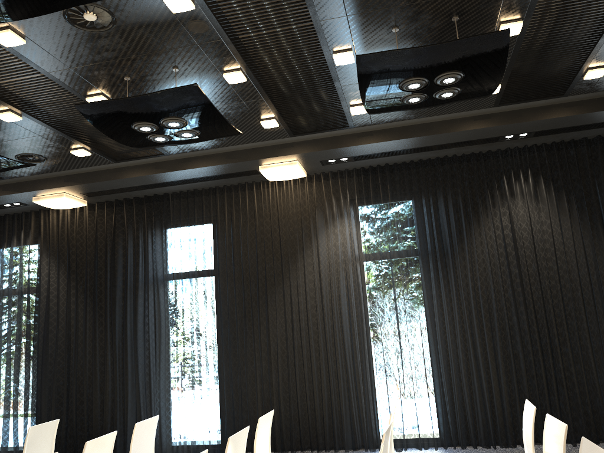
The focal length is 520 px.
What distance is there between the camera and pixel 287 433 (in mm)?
6413

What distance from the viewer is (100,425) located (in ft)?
22.7

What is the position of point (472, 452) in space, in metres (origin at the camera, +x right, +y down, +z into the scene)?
(1.90, 2.52, 5.82)

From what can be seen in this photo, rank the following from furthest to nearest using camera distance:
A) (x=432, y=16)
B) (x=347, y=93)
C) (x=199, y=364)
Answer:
(x=199, y=364) → (x=347, y=93) → (x=432, y=16)

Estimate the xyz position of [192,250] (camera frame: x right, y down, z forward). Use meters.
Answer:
(-1.48, 0.33, 7.09)

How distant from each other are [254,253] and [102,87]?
3056 mm

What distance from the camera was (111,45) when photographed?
3933 mm

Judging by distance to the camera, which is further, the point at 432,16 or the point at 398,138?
the point at 398,138

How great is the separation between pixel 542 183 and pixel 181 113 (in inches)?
171

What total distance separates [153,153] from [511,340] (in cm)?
472

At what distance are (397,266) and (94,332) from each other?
4173mm

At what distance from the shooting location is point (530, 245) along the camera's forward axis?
6.20 meters

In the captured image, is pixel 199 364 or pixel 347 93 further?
pixel 199 364

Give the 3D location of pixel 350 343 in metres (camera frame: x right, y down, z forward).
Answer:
(0.61, 1.46, 6.51)

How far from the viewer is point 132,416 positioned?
6.87 metres

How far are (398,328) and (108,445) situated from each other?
3.66m

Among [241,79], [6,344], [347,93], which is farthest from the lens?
[6,344]

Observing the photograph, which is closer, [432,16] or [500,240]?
[432,16]

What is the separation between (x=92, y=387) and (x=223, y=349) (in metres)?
1.90

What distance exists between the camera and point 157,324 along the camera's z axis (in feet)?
22.8

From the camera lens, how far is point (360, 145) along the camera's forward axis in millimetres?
6055

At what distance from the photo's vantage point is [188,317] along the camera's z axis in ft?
23.1

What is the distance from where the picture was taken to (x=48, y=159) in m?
6.21
